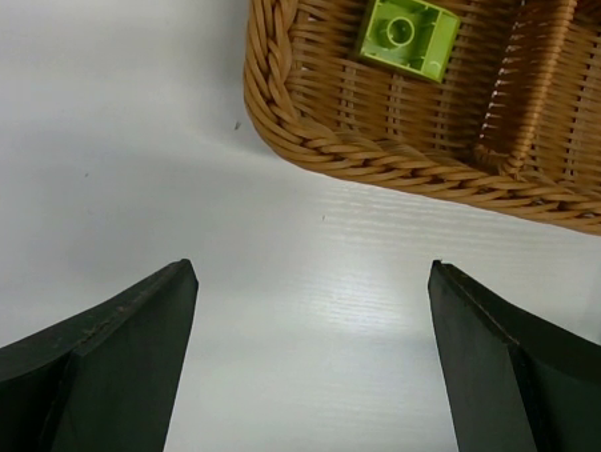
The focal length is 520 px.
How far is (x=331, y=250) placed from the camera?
0.962 feet

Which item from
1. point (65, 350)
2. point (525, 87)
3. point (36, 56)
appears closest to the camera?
point (65, 350)

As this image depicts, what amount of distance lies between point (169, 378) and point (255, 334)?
0.17 m

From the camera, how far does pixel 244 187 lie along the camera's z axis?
0.28 meters

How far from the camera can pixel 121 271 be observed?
288mm

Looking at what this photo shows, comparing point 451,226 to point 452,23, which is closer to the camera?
point 452,23

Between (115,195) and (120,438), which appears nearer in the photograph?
(120,438)

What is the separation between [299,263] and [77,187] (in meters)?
0.12

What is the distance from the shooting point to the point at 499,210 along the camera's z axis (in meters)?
0.23

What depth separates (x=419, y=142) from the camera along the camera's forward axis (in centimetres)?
27.4

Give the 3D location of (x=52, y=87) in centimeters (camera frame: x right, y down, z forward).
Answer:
(-12.1, -6.8, 26.0)

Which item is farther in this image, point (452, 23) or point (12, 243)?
point (12, 243)

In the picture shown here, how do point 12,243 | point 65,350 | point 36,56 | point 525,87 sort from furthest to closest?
point 12,243, point 36,56, point 525,87, point 65,350

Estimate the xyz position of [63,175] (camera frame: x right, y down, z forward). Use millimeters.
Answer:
(-120, -26, 272)

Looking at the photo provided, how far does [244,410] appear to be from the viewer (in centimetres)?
31.7

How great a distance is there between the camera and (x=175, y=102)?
0.27 metres

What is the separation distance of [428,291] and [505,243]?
53 millimetres

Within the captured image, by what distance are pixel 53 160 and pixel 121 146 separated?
0.04m

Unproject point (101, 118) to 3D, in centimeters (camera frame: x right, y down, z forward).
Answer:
(-9.9, -5.4, 26.5)

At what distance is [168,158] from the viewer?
273mm

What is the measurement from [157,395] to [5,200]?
7.77 inches

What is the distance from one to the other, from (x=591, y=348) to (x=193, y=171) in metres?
0.22

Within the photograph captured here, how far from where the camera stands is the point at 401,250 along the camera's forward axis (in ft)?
0.97
